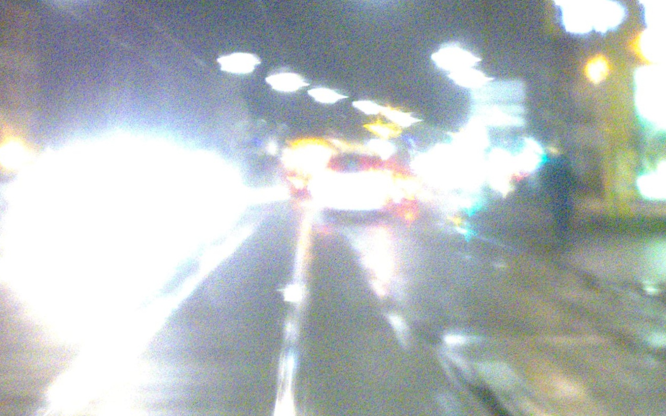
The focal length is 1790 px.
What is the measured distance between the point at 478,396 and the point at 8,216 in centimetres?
5714

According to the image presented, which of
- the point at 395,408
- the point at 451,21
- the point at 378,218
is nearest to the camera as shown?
the point at 395,408

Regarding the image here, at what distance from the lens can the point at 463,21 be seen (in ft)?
200

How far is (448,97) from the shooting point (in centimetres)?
7037

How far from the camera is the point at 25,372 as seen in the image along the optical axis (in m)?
13.8

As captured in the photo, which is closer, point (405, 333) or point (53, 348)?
point (53, 348)

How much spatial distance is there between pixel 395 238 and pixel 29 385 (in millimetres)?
37194

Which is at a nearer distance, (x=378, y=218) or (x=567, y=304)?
(x=567, y=304)

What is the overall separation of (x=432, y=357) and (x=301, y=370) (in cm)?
134

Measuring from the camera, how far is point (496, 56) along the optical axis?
200 ft

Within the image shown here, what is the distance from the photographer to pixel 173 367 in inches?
544

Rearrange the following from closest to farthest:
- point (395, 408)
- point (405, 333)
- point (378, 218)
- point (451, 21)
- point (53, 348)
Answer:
point (395, 408) → point (53, 348) → point (405, 333) → point (378, 218) → point (451, 21)

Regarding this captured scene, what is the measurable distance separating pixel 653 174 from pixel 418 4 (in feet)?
68.3

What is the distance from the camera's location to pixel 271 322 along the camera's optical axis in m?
18.0

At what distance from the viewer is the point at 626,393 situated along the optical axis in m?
12.2

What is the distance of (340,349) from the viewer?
15251 millimetres

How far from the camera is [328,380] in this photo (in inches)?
513

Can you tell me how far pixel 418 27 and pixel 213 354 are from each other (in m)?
46.8

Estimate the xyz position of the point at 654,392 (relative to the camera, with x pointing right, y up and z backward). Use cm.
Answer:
(222, -127, -1241)

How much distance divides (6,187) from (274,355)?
2149 inches

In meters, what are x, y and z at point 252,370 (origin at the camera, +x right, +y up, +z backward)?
(-0.61, -1.23, -13.64)

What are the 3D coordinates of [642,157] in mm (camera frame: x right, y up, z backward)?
(7176, 1178, -41528)
